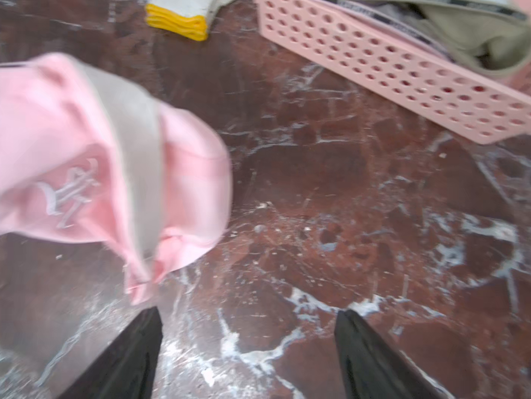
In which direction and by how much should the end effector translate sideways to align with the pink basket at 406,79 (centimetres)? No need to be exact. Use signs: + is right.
+15
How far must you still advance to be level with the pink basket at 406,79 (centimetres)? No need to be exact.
19
